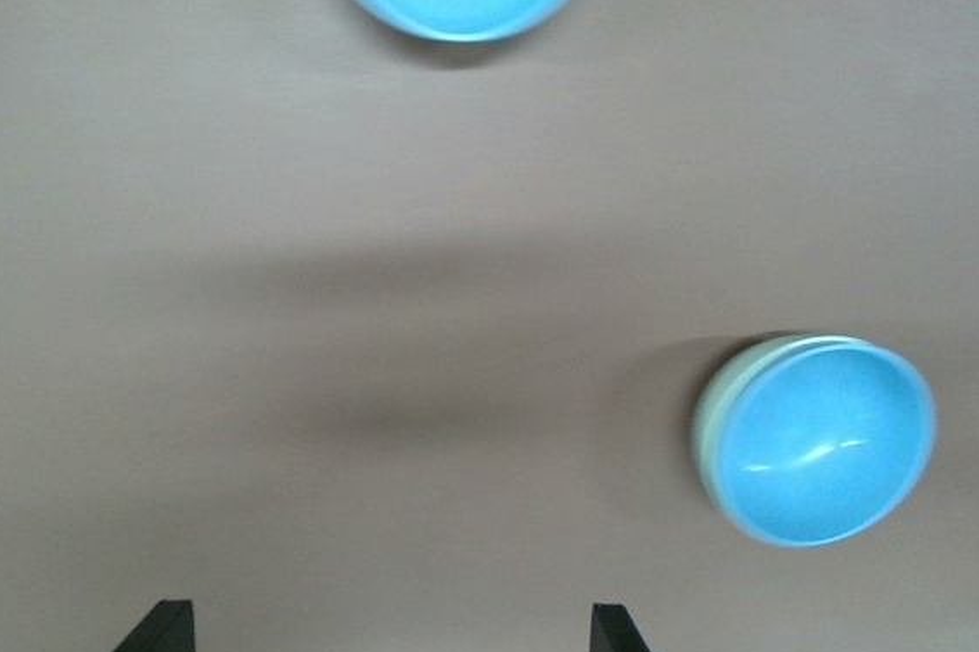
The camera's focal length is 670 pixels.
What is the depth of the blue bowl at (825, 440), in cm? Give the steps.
True size: about 14.6 cm
Edges: (730, 518), (915, 370)
Size in pixels = sqrt((915 - 730)^2 + (518 - 370)^2) = 237 px
Depth = focal length * true size / size in pixels = 670 * 14.6 / 237 = 41.3 cm
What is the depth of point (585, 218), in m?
0.408
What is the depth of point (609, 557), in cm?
48.8
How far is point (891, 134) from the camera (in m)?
0.414
